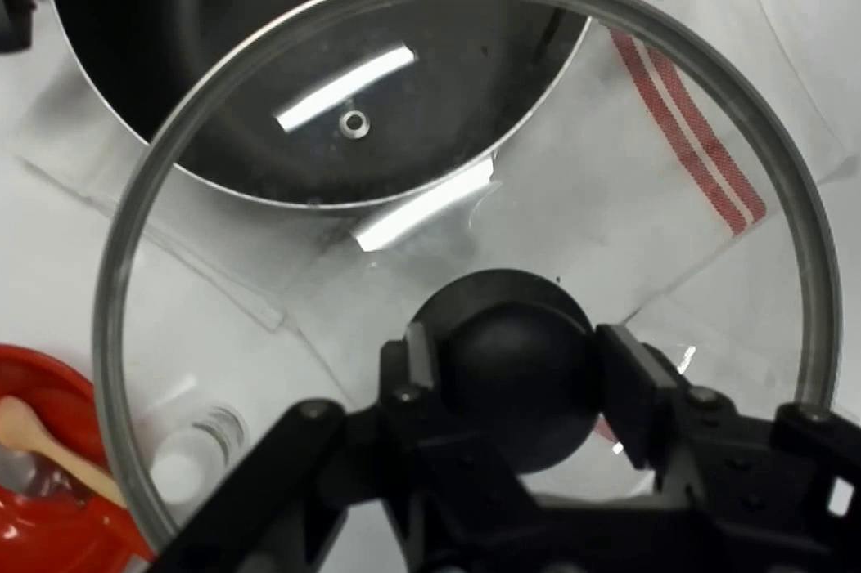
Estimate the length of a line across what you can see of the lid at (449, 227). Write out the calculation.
Physical size ≈ 24.3 cm
Edge pixels: (97, 303), (798, 153)
Apparent size = √((798 − 97)² + (303 − 153)²) = 717 px
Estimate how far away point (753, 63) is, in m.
0.365
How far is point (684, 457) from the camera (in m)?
0.108
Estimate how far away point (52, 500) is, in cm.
39.4
